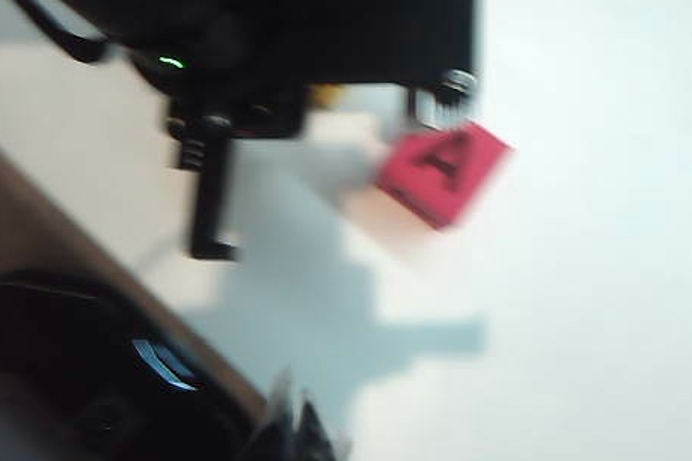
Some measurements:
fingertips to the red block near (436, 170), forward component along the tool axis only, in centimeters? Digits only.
23.2
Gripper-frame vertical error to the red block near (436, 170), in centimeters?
down by 11.1
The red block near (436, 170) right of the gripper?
yes
